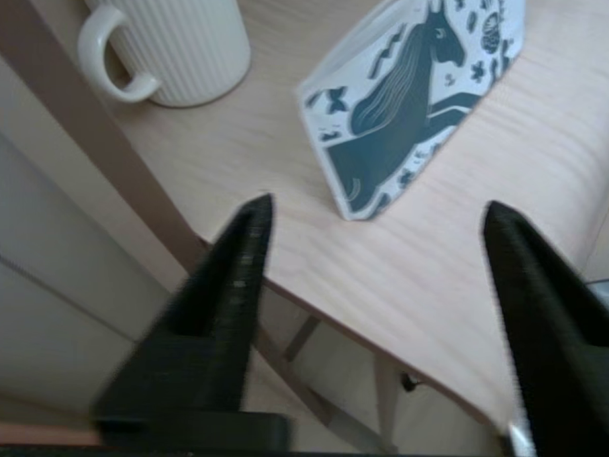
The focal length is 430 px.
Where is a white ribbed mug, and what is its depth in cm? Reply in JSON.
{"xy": [171, 22], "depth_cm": 25.9}
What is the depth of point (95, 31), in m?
0.237
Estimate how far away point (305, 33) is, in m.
0.338
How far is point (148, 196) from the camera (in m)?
0.211
